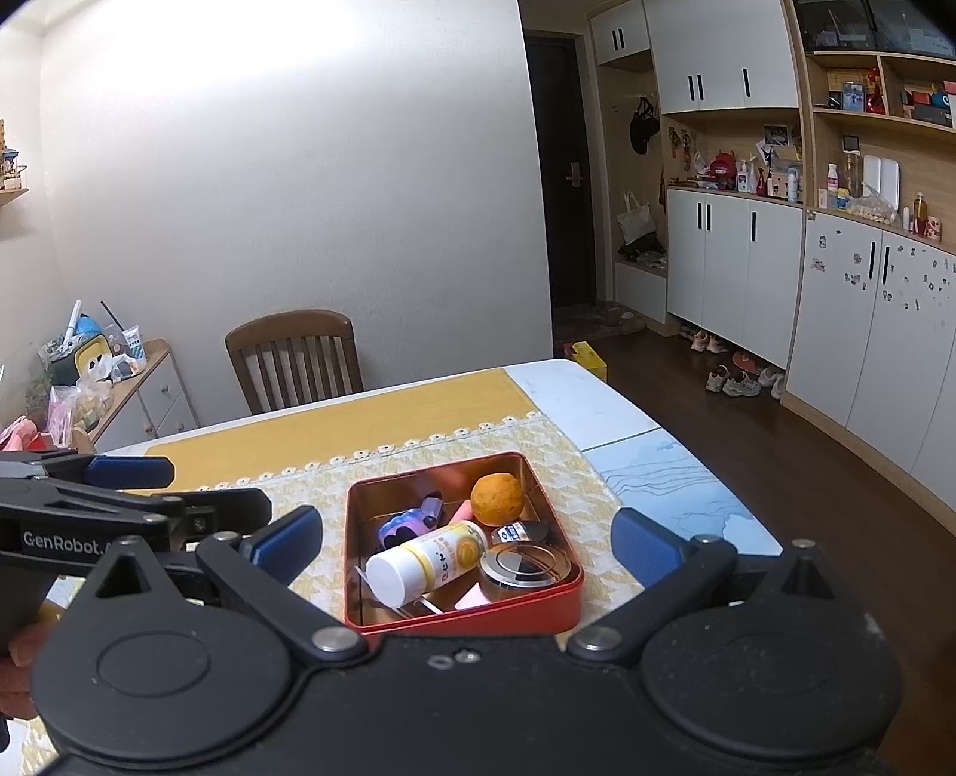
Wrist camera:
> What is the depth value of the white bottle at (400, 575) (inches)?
12.0 inches.
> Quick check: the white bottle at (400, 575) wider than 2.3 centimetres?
Yes.
